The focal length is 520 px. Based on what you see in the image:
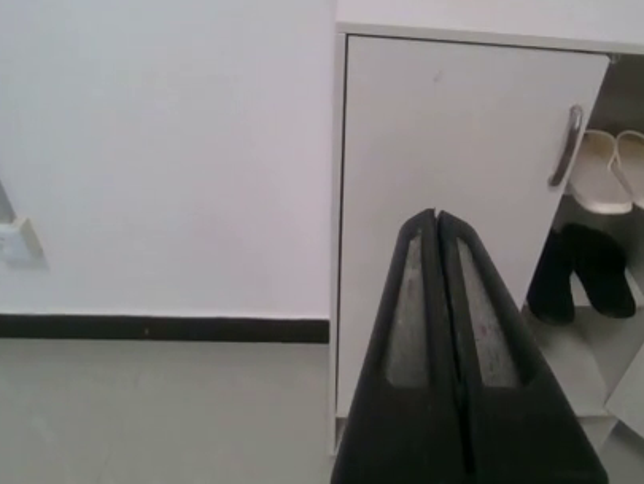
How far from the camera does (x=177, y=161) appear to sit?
3.209 ft

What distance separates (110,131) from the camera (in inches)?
37.31

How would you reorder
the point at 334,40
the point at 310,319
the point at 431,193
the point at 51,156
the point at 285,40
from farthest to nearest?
the point at 310,319, the point at 51,156, the point at 285,40, the point at 431,193, the point at 334,40

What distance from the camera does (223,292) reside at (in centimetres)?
118.2

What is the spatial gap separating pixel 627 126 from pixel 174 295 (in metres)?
0.978

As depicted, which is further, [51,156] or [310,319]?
[310,319]

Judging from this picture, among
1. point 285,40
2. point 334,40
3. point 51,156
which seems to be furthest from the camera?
point 51,156

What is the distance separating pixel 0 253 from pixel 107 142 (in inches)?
13.61

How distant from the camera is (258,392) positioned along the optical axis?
3.839 feet

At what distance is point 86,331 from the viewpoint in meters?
1.257

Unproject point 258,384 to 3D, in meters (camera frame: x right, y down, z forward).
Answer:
(-0.137, 0.316, 1.183)

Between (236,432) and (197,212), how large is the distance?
45.8 centimetres

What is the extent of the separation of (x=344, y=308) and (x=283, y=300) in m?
0.457

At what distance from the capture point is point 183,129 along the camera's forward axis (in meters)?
0.939

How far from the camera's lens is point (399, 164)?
1.947 ft

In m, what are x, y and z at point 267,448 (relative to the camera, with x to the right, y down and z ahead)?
(-0.107, 0.420, 1.082)

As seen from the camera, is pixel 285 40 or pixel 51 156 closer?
pixel 285 40

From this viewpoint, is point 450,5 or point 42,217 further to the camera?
point 42,217

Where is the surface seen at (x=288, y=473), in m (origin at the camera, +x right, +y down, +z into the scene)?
(-0.064, 0.458, 1.043)

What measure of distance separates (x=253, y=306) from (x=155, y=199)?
0.323 m

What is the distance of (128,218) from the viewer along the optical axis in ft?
3.494

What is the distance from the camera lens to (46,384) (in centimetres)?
120.0

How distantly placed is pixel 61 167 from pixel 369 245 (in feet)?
2.067
